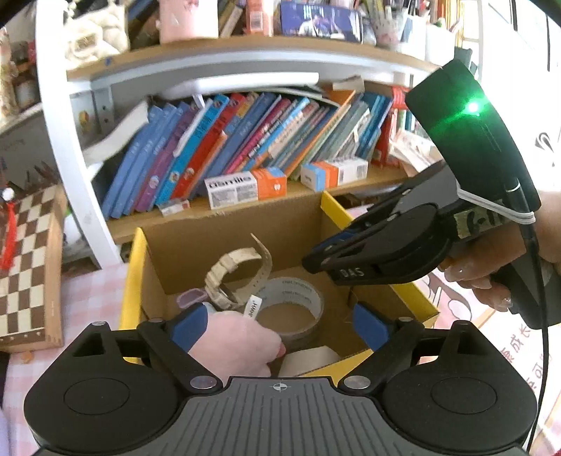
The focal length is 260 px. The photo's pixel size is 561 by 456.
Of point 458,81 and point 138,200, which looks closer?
point 458,81

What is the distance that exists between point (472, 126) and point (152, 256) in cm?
33.0

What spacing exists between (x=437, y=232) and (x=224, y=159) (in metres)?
0.431

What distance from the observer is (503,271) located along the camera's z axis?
0.111 meters

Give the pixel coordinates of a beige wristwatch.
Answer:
(231, 277)

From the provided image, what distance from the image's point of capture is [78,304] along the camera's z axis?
31.5 centimetres

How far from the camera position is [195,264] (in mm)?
325

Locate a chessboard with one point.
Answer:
(27, 266)

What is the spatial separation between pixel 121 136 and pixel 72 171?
0.314 ft

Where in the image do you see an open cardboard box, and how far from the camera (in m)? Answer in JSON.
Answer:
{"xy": [134, 277], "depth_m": 0.220}

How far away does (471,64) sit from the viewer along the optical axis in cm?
45.6

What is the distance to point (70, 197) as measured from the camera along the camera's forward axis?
0.307 m

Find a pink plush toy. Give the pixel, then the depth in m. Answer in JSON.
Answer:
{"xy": [238, 340], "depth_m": 0.198}

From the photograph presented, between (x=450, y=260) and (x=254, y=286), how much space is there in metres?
0.256

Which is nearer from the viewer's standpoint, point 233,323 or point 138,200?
point 233,323

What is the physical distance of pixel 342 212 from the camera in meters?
0.294

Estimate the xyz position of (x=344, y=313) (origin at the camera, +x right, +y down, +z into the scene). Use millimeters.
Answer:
(80, 107, 310)

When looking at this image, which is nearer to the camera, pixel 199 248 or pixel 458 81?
pixel 458 81

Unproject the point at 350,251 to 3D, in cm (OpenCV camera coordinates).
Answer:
(4.3, 1.4, 15.7)

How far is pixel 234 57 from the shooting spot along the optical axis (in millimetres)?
412

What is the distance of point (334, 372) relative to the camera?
144 millimetres
